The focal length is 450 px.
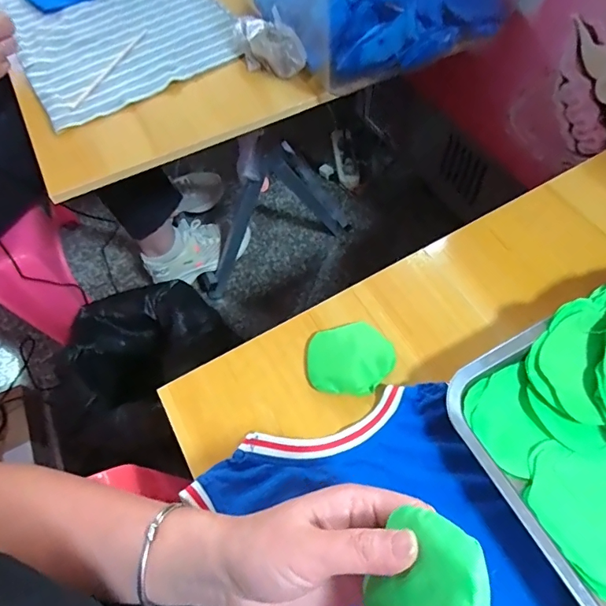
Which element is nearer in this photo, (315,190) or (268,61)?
(268,61)

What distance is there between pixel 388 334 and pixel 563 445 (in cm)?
16.8

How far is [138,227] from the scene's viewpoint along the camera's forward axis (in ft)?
2.89

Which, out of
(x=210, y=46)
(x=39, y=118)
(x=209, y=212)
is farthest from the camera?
(x=209, y=212)

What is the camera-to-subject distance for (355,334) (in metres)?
0.41

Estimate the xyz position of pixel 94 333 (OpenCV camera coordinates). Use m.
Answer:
(-0.364, 0.053, 0.784)

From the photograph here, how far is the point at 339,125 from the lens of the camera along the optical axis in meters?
1.23

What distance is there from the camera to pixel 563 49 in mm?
609

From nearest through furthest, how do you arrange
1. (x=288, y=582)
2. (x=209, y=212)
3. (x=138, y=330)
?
(x=288, y=582), (x=138, y=330), (x=209, y=212)

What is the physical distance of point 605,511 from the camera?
33.8 centimetres

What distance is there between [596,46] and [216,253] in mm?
719

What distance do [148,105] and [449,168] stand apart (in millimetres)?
749

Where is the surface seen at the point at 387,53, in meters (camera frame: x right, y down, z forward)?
(0.100, -0.293, 0.530)

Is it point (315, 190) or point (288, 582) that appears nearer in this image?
point (288, 582)

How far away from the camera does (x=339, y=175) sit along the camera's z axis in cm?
124.2

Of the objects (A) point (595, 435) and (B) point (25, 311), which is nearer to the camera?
(A) point (595, 435)

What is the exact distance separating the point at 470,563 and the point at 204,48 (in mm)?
661

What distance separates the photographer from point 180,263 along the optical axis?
954 mm

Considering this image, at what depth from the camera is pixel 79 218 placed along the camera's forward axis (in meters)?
1.12

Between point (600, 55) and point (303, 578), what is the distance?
68.6 centimetres

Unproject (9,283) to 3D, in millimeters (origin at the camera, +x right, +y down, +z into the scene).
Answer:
(-508, -33, 781)

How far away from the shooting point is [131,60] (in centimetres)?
60.9

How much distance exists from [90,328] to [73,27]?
472mm
